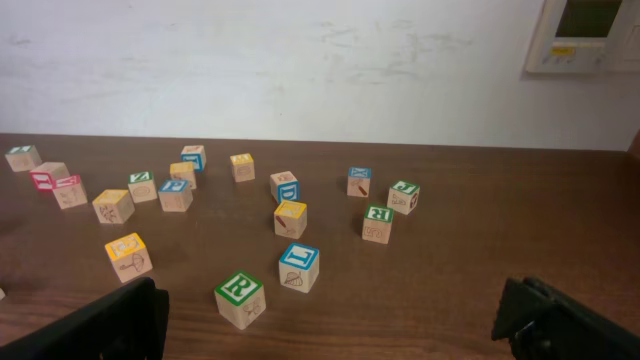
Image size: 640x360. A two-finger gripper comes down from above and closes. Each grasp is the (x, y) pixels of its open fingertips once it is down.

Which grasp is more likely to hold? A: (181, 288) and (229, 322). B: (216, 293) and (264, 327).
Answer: B

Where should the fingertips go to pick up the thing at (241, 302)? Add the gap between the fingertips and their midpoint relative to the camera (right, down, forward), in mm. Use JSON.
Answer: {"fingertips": [[212, 295], [263, 330]], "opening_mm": 63, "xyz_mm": [-70, 116, 281]}

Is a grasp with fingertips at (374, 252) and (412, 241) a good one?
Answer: No

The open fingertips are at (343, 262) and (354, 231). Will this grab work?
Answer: No

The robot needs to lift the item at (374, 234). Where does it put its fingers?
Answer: [[355, 225], [399, 235]]

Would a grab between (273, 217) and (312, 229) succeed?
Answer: Yes

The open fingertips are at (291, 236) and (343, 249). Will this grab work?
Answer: No

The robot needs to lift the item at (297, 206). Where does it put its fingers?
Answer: [[271, 219], [311, 229]]

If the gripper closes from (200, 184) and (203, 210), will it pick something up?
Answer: No

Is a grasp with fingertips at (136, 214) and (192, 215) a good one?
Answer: No

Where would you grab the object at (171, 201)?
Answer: [[154, 196], [203, 201]]

